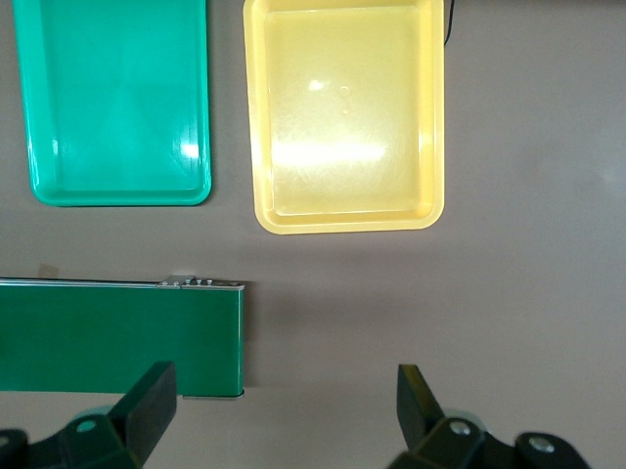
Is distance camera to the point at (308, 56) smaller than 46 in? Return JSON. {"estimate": true}
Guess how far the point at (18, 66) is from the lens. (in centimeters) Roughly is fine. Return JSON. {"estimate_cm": 53}
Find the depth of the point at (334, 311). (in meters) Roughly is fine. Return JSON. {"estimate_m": 0.57}
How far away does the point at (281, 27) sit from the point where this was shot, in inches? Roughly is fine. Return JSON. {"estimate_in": 21}
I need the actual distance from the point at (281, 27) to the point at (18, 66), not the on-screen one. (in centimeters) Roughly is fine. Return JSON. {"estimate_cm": 37}
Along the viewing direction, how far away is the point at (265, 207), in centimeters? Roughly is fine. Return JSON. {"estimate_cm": 53}
